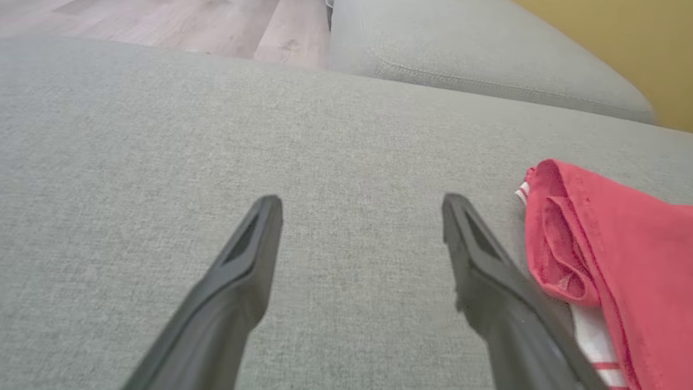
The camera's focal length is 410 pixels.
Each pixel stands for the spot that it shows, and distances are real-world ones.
- What is the Euclidean distance between point (283, 118) and point (42, 14)? Roughly is fine.
- 156 centimetres
- What is the Euclidean distance between point (191, 324) and point (182, 182)? Roughly is fine.
- 18 centimetres
- What is the Euclidean distance between point (663, 191) and point (3, 292)? Roughly is fine.
- 44 centimetres
- Range to point (283, 118)? Roughly is fine.
- 31 centimetres
- depth of point (663, 191)
Roughly is fine.
- 32 centimetres
- What depth would a depth sensor at the camera report for point (637, 358)? Roughly is fine.
- 17 centimetres
